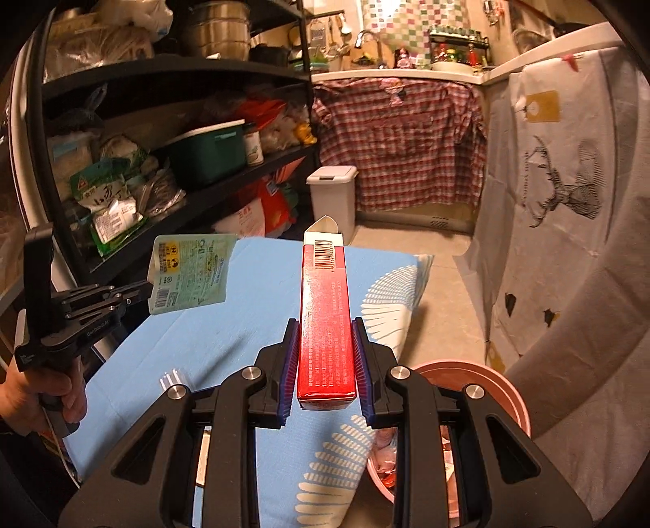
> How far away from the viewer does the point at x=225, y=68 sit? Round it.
Roughly 49 cm from the viewpoint.
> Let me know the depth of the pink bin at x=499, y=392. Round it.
It's about 28 cm away.
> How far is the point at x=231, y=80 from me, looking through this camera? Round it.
67 cm or so.
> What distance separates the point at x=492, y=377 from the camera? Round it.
Estimated at 30 cm.
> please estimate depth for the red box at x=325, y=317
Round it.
It's 12 cm away.
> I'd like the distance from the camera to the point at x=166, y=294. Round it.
24 cm from the camera.
